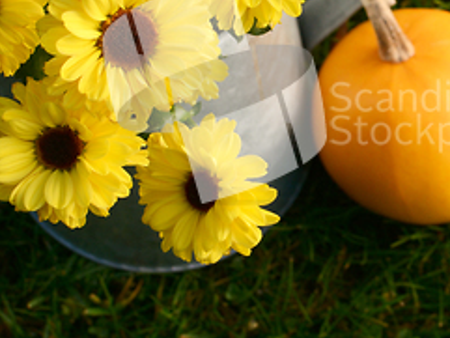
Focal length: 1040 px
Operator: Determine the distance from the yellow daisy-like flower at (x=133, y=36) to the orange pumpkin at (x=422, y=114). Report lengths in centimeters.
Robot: The actual distance between the yellow daisy-like flower at (x=133, y=36) and the orange pumpkin at (x=422, y=114) is close to 28.0cm.
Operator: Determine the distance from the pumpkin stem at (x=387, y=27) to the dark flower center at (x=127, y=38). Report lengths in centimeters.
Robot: The actual distance between the pumpkin stem at (x=387, y=27) and the dark flower center at (x=127, y=38) is close to 26.2cm.
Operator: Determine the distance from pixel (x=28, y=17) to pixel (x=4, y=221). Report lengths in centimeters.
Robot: The actual distance between pixel (x=28, y=17) and pixel (x=4, y=221) is close to 40.5cm.
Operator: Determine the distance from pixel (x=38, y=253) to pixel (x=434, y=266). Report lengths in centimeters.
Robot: The actual distance between pixel (x=38, y=253) and pixel (x=434, y=266) is close to 30.3cm.
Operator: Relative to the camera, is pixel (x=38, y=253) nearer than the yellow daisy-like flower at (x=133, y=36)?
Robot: Nope
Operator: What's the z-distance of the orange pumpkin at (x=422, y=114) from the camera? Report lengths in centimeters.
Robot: The camera is separated from the orange pumpkin at (x=422, y=114) by 66.8cm.
